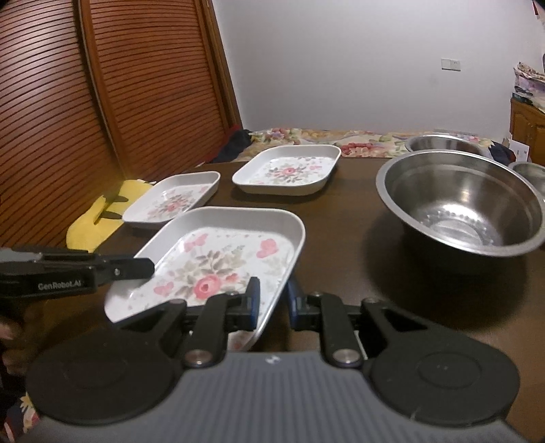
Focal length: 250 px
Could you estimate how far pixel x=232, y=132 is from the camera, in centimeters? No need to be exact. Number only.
136

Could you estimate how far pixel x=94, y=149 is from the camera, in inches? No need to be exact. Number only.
28

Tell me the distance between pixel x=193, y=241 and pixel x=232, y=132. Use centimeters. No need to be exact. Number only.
127

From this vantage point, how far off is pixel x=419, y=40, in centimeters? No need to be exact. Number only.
131

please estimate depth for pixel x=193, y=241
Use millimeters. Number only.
221

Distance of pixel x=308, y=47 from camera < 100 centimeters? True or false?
False.

